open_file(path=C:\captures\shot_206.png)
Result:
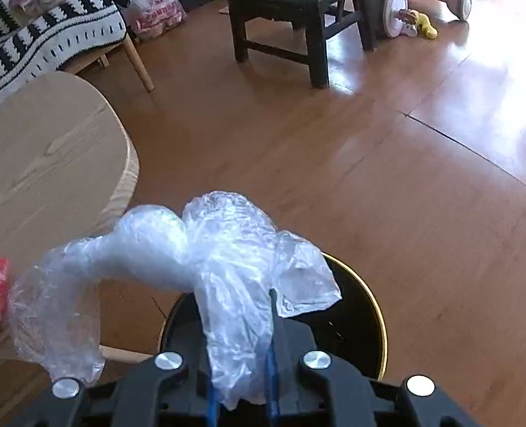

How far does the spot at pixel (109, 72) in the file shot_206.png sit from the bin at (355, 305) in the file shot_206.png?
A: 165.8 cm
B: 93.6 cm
A
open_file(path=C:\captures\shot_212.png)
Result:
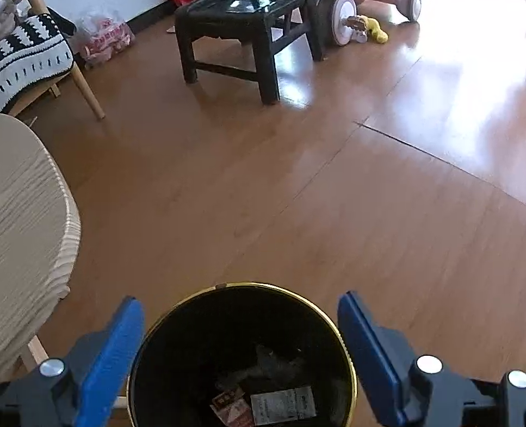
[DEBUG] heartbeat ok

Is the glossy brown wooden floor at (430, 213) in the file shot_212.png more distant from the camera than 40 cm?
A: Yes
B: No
A
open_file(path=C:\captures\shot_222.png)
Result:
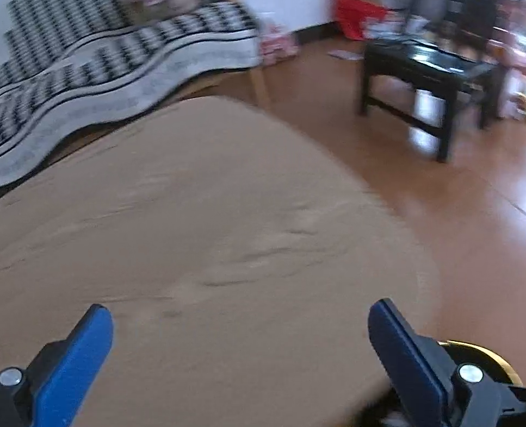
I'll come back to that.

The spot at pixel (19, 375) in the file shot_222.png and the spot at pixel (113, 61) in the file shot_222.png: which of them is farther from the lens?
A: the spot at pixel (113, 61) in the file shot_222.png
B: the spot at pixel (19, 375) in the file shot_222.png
A
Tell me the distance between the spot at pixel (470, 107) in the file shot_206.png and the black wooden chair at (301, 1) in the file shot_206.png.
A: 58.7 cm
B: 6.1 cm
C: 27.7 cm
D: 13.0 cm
A
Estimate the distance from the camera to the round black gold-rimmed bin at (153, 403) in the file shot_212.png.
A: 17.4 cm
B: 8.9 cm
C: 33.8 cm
C
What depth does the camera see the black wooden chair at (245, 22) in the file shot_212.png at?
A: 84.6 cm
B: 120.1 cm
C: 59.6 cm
A
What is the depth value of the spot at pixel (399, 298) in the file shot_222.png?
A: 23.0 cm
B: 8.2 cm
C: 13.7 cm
A
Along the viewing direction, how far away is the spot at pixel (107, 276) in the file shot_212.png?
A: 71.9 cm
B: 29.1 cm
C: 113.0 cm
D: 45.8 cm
A
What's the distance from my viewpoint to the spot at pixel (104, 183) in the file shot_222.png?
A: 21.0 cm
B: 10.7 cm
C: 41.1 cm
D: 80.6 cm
C
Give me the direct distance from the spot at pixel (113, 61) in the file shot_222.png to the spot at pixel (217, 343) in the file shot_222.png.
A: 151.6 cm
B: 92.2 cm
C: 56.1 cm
B
